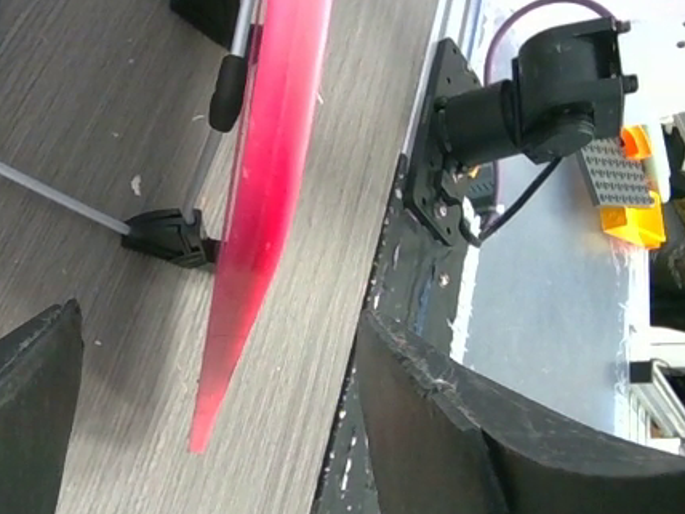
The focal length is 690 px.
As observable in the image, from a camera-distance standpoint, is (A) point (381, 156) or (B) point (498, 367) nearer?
(A) point (381, 156)

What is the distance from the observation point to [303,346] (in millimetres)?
425

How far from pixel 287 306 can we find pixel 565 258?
0.49 meters

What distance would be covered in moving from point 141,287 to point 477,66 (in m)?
0.49

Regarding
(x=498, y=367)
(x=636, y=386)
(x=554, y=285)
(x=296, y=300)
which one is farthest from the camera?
(x=636, y=386)

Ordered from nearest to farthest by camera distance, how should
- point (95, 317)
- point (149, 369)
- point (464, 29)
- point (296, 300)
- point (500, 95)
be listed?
point (95, 317) → point (149, 369) → point (296, 300) → point (500, 95) → point (464, 29)

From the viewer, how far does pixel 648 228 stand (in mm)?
1010

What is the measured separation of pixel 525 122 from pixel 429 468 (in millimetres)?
475

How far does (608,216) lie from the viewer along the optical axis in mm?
969

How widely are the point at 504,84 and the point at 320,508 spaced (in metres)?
0.35

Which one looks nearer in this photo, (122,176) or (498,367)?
(122,176)

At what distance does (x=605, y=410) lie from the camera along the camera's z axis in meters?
0.85

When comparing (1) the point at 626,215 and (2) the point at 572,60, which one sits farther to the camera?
(1) the point at 626,215

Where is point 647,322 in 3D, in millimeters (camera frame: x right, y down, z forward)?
(419, 91, 1049)

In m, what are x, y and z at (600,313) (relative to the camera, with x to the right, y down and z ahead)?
(0.306, 0.067, 0.896)

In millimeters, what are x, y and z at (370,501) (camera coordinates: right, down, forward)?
(16, 156, 453)

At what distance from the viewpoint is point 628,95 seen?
19.90 inches

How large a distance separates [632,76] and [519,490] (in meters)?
0.49

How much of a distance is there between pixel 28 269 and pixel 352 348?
0.783 feet

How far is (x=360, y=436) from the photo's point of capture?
45.7 centimetres

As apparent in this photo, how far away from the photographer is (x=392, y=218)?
0.53 metres

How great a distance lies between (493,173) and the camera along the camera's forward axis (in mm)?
693

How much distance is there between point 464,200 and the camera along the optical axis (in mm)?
622
